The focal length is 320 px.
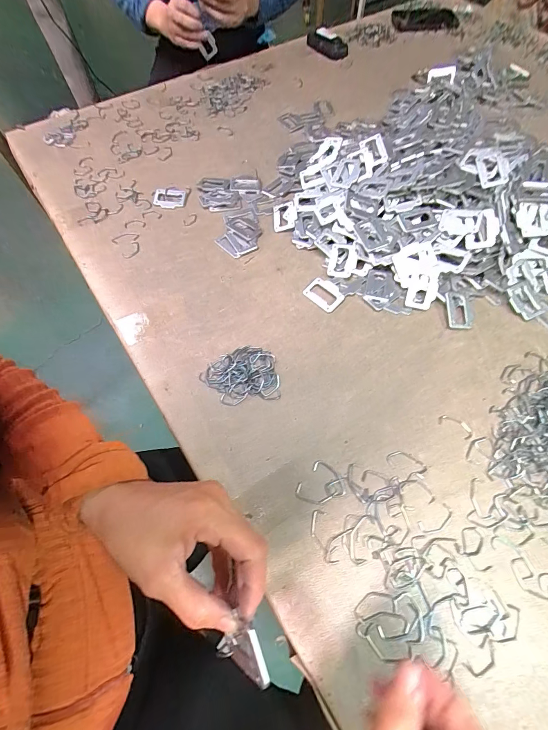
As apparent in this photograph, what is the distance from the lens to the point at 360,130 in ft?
1.982

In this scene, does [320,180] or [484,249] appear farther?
[320,180]

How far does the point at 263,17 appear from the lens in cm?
93.4

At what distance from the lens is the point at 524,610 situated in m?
0.292

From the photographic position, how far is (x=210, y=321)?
427 millimetres

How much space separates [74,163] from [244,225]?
1.149 feet

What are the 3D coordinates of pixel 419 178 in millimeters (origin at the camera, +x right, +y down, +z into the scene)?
(211, -272, 465)

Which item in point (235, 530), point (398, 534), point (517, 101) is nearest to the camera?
point (235, 530)

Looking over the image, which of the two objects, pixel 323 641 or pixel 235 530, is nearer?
pixel 235 530

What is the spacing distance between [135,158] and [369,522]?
0.688 m

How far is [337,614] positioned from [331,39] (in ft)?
3.820

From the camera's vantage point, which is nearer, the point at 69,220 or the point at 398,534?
the point at 398,534

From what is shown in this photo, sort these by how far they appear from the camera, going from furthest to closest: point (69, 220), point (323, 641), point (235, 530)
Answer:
point (69, 220)
point (323, 641)
point (235, 530)

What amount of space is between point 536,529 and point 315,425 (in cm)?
24.0

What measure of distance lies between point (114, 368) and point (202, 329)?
1129 mm

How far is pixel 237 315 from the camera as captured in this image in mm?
431

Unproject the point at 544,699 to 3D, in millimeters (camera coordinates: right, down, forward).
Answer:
(225, 278, 266)

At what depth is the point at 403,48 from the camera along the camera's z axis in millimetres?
841

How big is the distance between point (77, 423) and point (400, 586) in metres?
0.325

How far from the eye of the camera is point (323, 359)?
40.5cm

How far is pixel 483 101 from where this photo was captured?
0.698 meters

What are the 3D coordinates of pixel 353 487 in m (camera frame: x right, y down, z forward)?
(0.084, 0.129, 0.337)

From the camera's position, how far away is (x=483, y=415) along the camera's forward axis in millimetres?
372
